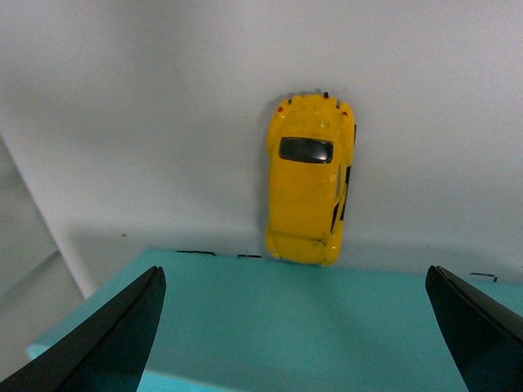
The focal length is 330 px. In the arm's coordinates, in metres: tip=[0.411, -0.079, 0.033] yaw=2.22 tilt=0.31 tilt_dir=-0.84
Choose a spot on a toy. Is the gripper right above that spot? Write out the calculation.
Toy: pixel (310, 175)
Going straight down, the gripper lands at: (322, 175)
Gap right in the picture ≈ -0.006 m
Gap up in the picture ≈ -0.001 m
Picture right, in the arm's axes = (cos(yaw), sin(yaw)) = (cos(2.22), sin(2.22)) = (-0.605, 0.797)
Picture up, in the arm's axes = (-sin(yaw), cos(yaw)) = (-0.797, -0.605)
Move = gap right * picture right + gap up * picture up = -0.006 * (-0.605, 0.797) + (-0.001) * (-0.797, -0.605) = (0.004, -0.004) m
New position = tip + move = (0.411, -0.079) + (0.004, -0.004) = (0.415, -0.083) m
Length of the move = sqrt(0.004^2 + (-0.004)^2) = 0.006 m
Lined up (within 0.02 m)? 0.006 < 0.02, so yes
